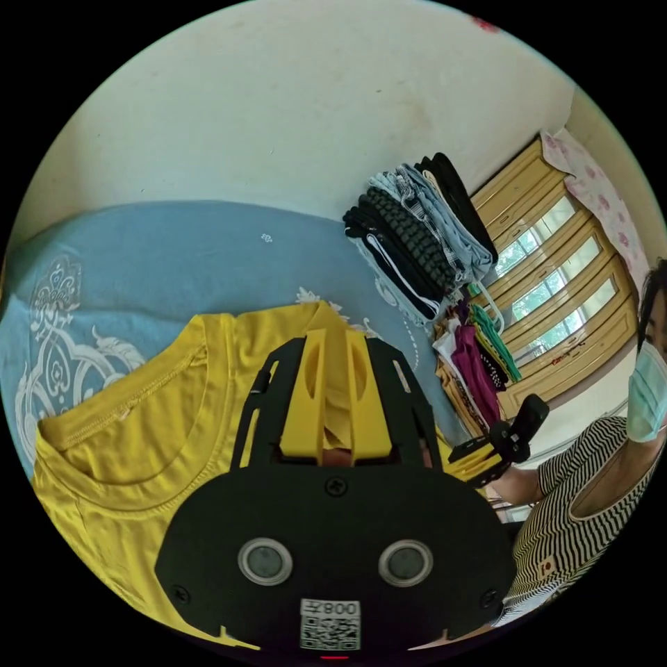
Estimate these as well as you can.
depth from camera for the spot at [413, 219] About 48.7 centimeters.
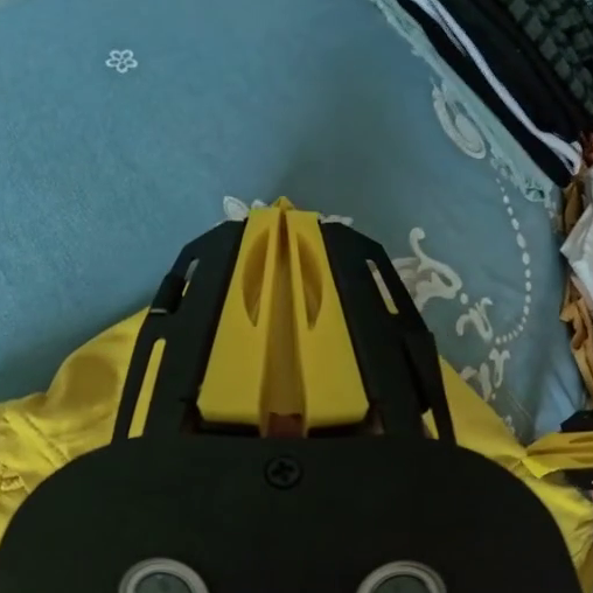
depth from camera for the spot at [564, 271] About 37.2 centimeters.
